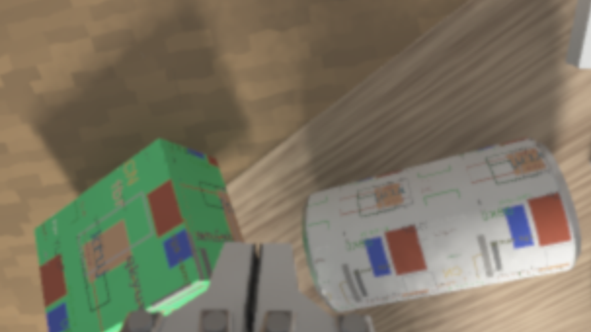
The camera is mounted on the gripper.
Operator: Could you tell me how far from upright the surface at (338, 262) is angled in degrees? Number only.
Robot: 73
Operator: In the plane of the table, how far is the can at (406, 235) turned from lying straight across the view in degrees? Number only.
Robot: 20
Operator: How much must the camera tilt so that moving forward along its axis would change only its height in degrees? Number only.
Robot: 22
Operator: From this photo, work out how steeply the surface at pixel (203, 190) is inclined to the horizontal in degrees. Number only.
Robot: 90
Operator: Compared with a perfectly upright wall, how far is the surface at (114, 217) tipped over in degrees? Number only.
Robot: 53
